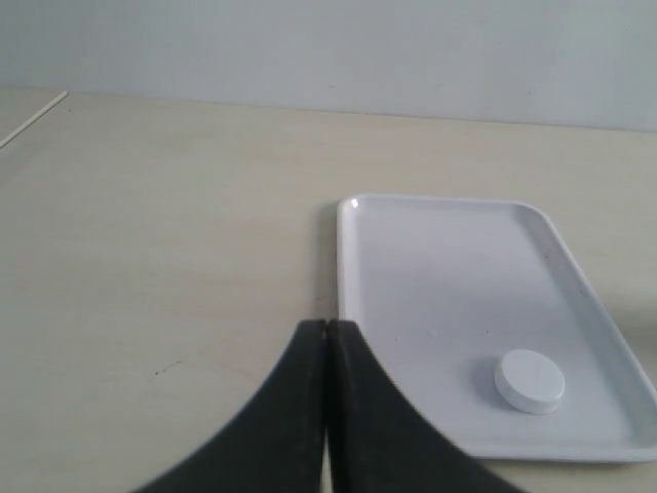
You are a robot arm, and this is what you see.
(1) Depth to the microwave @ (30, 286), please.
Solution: The camera can't see the microwave from here.
(2) Find the tray. Give the pixel, then the depth in inches.
Solution: (453, 278), 16.2 in
